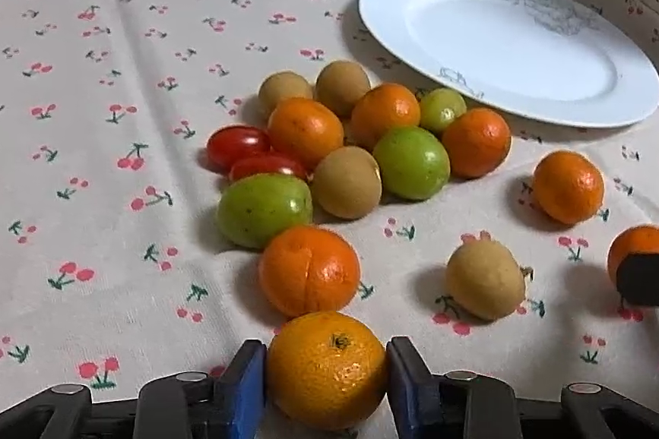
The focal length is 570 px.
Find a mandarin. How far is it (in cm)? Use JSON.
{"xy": [327, 369], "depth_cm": 13.5}
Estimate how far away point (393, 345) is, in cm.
14.0
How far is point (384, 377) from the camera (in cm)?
14.1
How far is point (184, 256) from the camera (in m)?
0.21
